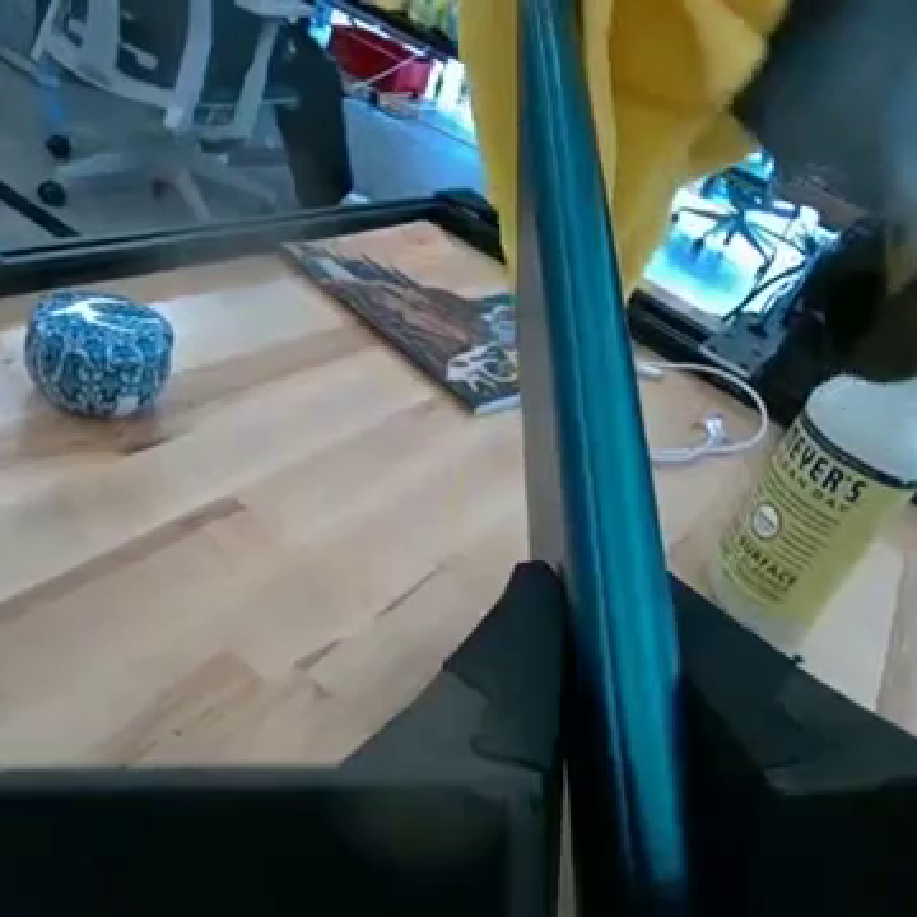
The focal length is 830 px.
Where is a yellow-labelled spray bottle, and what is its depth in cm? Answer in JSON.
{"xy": [857, 454], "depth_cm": 40.9}
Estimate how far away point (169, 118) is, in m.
2.37
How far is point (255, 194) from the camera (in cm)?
284.9
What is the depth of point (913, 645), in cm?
51.4
